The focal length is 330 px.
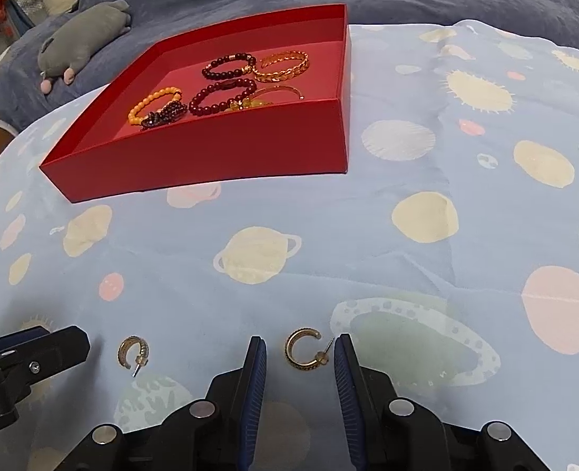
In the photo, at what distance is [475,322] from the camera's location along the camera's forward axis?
118mm

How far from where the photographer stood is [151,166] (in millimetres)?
201

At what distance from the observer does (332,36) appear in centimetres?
32.2

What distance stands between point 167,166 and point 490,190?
0.648 feet

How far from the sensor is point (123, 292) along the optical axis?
169 mm

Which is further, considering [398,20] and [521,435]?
[398,20]

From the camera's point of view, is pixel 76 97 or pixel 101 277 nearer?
pixel 101 277

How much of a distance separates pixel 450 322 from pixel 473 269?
2.9 centimetres

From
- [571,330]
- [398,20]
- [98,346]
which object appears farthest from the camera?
[398,20]

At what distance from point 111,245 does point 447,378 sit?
8.17 inches

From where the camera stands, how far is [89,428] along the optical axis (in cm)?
12.2

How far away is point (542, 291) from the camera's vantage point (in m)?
0.12

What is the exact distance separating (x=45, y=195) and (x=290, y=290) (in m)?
0.30

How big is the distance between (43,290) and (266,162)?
0.18 meters

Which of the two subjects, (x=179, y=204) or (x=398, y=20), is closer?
(x=179, y=204)

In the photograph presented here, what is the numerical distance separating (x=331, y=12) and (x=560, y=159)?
27.3 centimetres

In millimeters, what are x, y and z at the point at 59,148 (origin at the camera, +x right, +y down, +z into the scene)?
(-201, -81, 228)

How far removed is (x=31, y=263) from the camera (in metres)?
0.21

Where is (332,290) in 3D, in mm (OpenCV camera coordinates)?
(19, 24, 143)

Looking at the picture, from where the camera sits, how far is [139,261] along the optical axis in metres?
0.18

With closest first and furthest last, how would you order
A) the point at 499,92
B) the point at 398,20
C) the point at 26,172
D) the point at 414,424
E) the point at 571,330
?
the point at 414,424 < the point at 571,330 < the point at 499,92 < the point at 26,172 < the point at 398,20

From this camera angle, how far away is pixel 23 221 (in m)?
0.26

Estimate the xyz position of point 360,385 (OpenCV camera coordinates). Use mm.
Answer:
(20, 43, 85)
